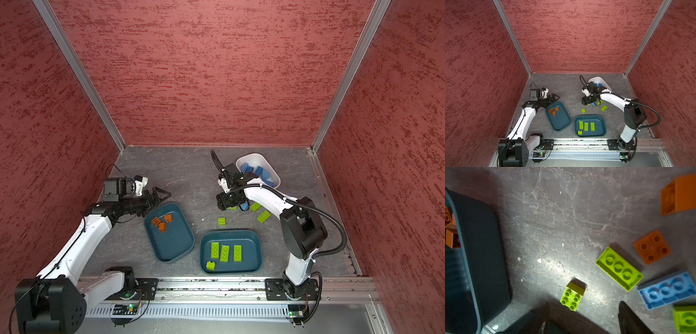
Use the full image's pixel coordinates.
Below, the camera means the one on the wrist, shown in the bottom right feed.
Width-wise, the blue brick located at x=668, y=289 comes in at 4 cm.
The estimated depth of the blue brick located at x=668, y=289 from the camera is 14 cm.
